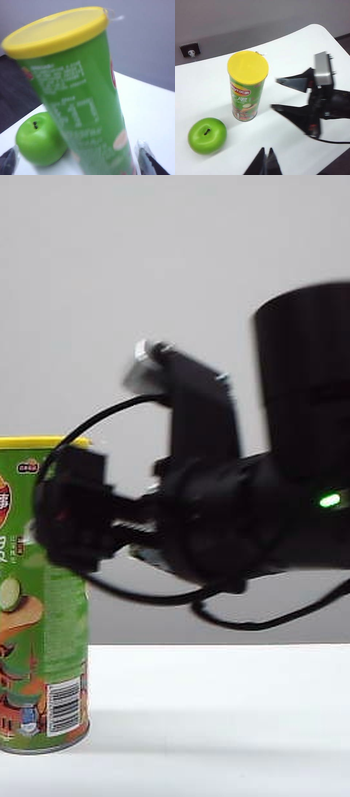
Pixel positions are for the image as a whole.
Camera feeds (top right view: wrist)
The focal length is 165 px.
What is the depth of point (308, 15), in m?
1.189
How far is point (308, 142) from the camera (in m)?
0.455
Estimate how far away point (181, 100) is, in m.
0.441
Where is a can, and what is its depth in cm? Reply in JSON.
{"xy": [247, 88], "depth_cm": 29.3}
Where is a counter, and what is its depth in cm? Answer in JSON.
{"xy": [301, 47], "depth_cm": 63.7}
